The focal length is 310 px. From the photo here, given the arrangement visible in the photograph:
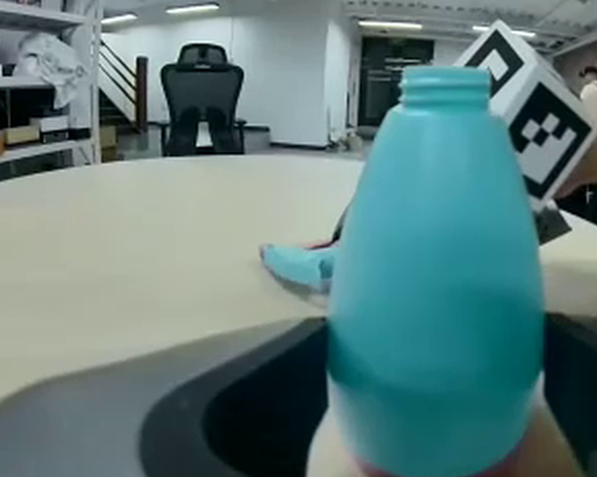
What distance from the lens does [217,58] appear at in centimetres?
192.0

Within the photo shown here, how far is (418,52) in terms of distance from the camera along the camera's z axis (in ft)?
13.59

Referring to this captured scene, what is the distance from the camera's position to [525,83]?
0.09 metres

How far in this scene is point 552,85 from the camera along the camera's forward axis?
9.2cm
